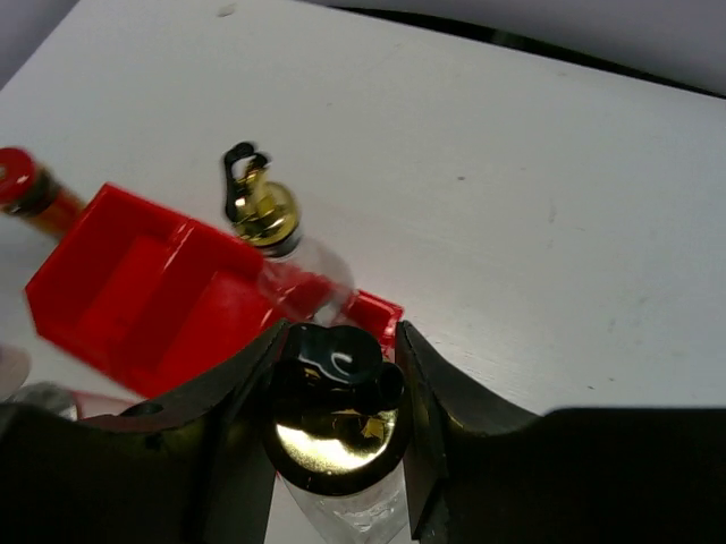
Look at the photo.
Operator: Tell me the distance from the camera to point 330,517. Measure in cm. Say it as you would aloud.
Robot: Forty-one centimetres.
Operator: Going by depth from the camera, is point 127,336 the nearer one relative to point 553,186?
Robot: Yes.
Operator: Determine the additional camera distance of point 644,152 over point 323,367. Measure in cm. Say it as you would aloud.
Robot: Forty-one centimetres.
Operator: Depth to point 410,28, please. Measure in cm. Say it as you would aloud.
Robot: Sixty-three centimetres.
Operator: Tell me how far into the scene point 430,145 sits, measured from the camera. Measure in cm. Say it as you would aloud.
Robot: Fifty-five centimetres.
